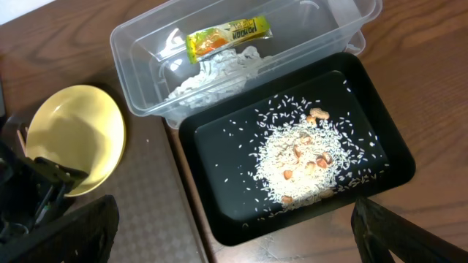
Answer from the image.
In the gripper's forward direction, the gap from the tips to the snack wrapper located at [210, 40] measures 31.9 centimetres.
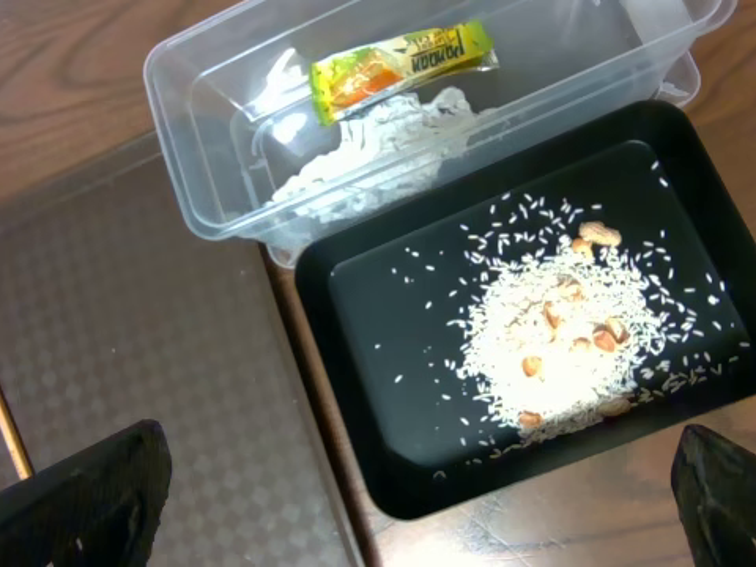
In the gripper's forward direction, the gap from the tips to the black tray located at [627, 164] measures 28.5 centimetres.
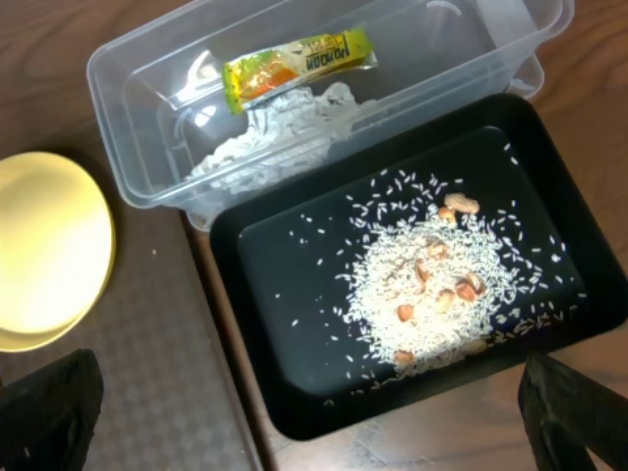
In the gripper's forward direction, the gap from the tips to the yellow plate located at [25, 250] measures 29.4 centimetres.
